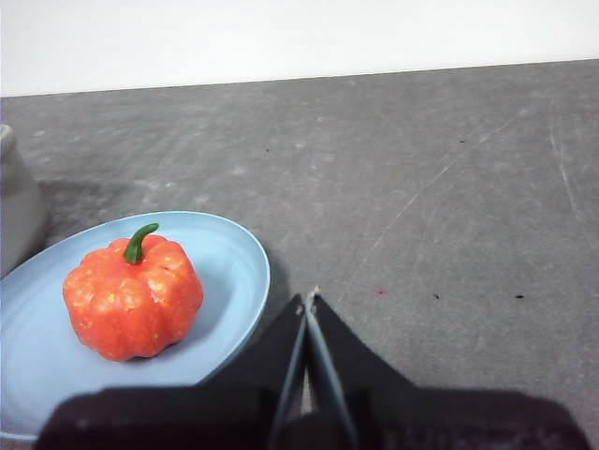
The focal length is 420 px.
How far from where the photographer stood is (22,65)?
2.575 feet

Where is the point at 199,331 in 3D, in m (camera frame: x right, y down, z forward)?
(-0.071, 0.071, 0.281)

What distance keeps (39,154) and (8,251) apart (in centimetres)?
31.2

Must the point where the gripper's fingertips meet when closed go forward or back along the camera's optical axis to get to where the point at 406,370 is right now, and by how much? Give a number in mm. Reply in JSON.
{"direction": "forward", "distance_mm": 111}

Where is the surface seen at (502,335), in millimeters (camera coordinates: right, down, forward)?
(119, 68, 258)

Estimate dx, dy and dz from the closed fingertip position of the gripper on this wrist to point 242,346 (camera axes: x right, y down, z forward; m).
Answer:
(-0.038, 0.047, 0.116)

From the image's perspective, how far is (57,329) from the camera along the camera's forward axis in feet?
0.963

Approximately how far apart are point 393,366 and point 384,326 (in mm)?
29

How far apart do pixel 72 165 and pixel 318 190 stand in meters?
0.322

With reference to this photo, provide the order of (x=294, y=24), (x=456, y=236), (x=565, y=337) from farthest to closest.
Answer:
(x=294, y=24)
(x=456, y=236)
(x=565, y=337)

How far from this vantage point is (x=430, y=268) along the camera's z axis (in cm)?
31.2

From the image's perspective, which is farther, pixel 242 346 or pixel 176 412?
pixel 242 346

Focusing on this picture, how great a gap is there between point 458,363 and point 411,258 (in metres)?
0.095

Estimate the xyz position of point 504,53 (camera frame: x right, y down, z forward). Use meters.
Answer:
(0.317, -0.274, 0.684)

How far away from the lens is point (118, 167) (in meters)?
0.507

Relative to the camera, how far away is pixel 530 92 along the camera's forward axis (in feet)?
1.881

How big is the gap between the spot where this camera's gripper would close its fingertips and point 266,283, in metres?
0.149

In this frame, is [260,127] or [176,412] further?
[260,127]

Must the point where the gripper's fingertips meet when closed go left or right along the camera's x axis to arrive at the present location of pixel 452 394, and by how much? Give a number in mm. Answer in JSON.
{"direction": "right", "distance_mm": 20}

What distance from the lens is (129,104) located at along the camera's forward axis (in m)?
0.707

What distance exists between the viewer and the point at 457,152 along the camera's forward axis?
17.88 inches

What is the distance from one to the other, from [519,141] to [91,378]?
1.488 ft

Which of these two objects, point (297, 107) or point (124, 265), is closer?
point (124, 265)

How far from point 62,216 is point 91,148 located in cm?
17.0

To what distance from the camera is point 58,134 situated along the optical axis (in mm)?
620

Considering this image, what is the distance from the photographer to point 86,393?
25.0 cm

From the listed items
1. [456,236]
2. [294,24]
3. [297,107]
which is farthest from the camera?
[294,24]
